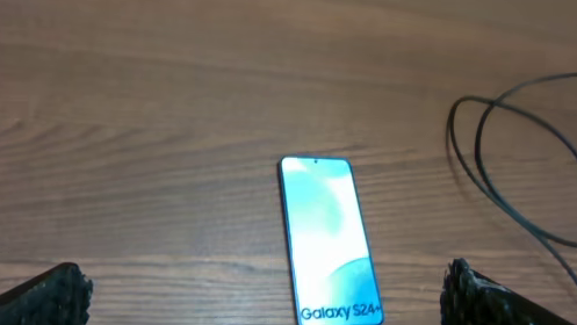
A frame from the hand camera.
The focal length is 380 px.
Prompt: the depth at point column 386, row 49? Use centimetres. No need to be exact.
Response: Roughly 52 cm.

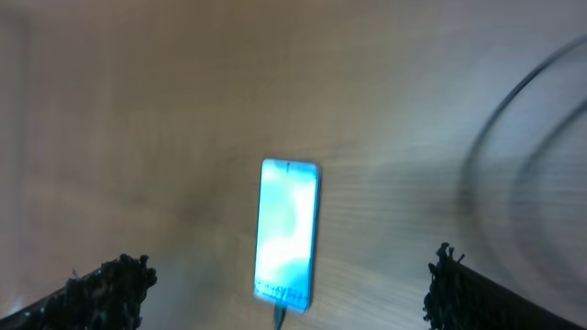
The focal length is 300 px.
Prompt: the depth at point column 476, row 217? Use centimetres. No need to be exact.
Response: Roughly 26 cm.

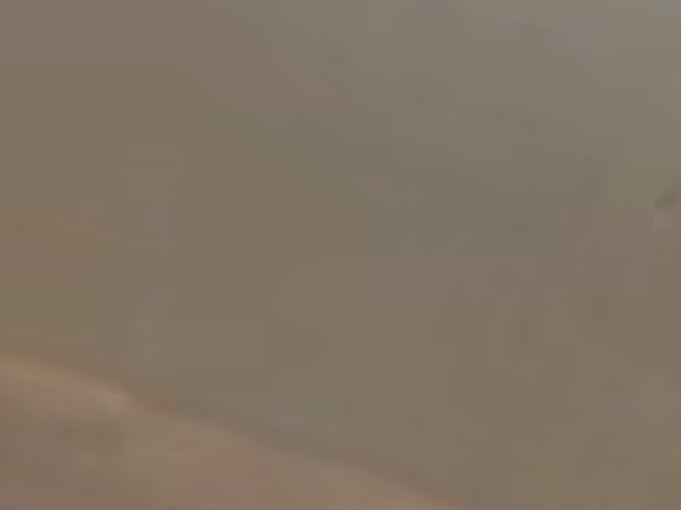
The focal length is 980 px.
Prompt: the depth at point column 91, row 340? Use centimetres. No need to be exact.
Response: Roughly 63 cm.

